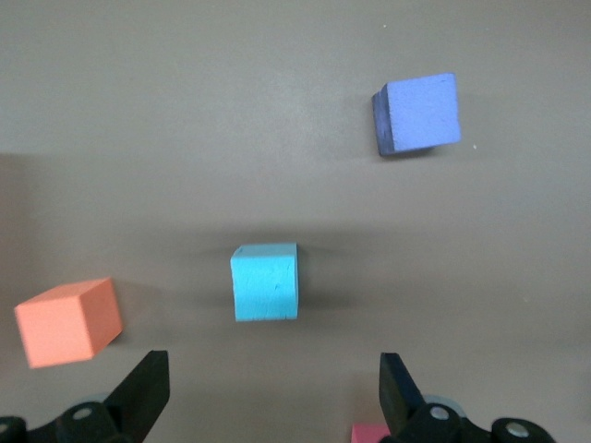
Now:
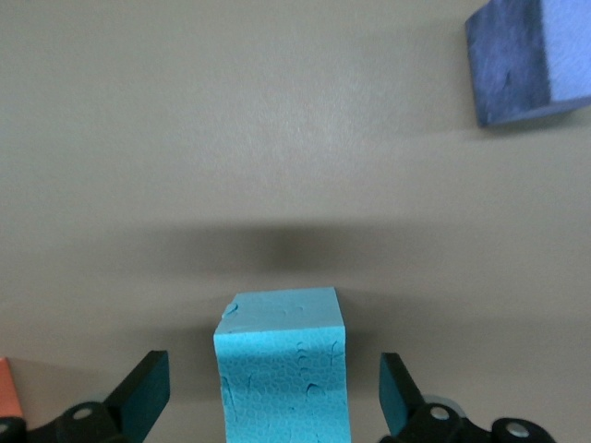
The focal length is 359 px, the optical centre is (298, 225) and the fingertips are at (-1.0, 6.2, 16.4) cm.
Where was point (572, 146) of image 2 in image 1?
[432, 168]
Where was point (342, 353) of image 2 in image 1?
[292, 269]
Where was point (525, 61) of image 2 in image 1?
[388, 128]
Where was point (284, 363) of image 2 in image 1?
[264, 274]
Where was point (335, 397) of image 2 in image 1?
[289, 292]
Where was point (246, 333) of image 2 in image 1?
[246, 258]
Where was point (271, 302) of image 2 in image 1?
[260, 248]
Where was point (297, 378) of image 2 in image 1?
[270, 282]
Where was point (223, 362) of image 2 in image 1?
[235, 271]
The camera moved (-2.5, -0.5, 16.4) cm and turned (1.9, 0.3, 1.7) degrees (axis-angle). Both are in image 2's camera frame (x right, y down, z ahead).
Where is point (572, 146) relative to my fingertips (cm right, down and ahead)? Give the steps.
Match in image 1: (432, 168)
Lens distortion: small
Corrected for the turn = (432, 168) rotated by (-1.9, -0.3, -1.7) degrees = (428, 176)
Parallax in x = 428 - 572 = -144 px
Pixels from centre = 428 - 298 = 130 px
Depth = (focal length × move right - pixels from centre × move ahead) / parallax = (359 × (-2.5) - 130 × 16.4) / (-144) = (-897.5 - 2132) / (-144) = -3029.5 / (-144) = 21.0 cm
Right of the camera ≈ 16.3 cm
Down from the camera ≈ -4.7 cm
From the fingertips = (right, down, depth) - fingertips = (16.3, -4.7, 21.0) - (-1.0, 6.2, 16.4) = (17.3, -10.9, 4.6) cm
If I closed now, would that point be between the fingertips? no
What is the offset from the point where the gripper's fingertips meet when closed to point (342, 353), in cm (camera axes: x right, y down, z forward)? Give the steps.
Match in image 1: (292, 269)
Lens distortion: small
Corrected for the turn = (292, 269) rotated by (-1.9, -0.3, -1.7) degrees = (292, 281)
Parallax in y = 281 - 353 = -72 px
Pixels from centre = 281 - 225 = 56 px
Depth = (focal length × move down - pixels from centre × move ahead) / parallax = (359 × (-0.5) - 56 × 16.4) / (-72) = (-179.5 - 918.4) / (-72) = -1097.9 / (-72) = 15.2 cm
Right of the camera = (x - centre x) × depth / focal length = (342 - 298) × 15.2 / 359 = 1.9 cm
Down from the camera = (y - centre y) × depth / focal length = (353 - 225) × 15.2 / 359 = 5.4 cm
From the fingertips = (right, down, depth) - fingertips = (1.9, 5.4, 15.2) - (-1.0, 6.2, 16.4) = (2.9, -0.8, -1.2) cm
If I closed now, would that point be between the fingertips? maybe
